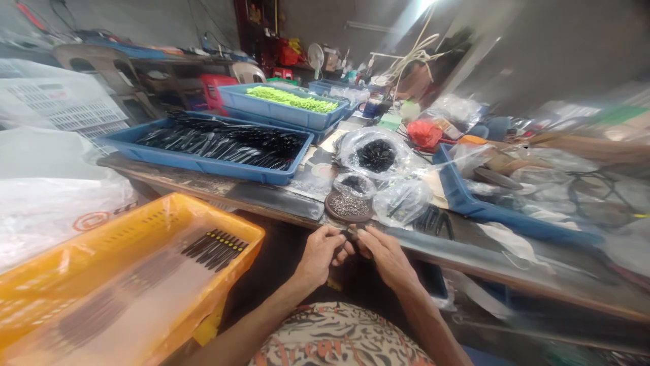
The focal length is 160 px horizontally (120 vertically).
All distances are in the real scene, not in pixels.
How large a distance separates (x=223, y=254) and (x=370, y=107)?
1234 millimetres

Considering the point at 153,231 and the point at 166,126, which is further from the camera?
the point at 153,231

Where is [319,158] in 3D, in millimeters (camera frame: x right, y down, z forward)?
(-3, -112, 547)

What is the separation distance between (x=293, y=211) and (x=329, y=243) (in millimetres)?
126

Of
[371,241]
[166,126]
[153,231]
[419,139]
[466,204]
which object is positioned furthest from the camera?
[419,139]

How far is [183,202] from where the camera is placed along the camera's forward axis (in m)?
0.507

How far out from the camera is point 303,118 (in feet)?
1.763

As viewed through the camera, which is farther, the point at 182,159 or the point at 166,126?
the point at 166,126

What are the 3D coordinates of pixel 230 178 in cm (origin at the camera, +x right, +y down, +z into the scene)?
(-23.0, -1.8, 40.8)

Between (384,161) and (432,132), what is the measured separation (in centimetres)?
58.3

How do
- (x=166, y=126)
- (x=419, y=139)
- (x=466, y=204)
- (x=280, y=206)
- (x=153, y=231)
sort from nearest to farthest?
1. (x=280, y=206)
2. (x=466, y=204)
3. (x=166, y=126)
4. (x=153, y=231)
5. (x=419, y=139)

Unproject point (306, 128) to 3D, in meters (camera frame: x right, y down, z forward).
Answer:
(-0.050, -0.260, 0.568)

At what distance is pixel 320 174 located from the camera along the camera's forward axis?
18.92 inches

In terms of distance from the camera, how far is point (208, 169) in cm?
38.0

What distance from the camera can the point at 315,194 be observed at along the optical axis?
1.330 ft

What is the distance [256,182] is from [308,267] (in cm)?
28.5

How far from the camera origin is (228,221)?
473mm

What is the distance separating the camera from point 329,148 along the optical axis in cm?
62.1

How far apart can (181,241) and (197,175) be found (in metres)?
0.430

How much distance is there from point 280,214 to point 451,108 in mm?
1077

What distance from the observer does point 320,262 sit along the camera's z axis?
0.722ft

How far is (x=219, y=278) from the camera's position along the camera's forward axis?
0.343 meters

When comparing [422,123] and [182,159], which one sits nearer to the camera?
[182,159]
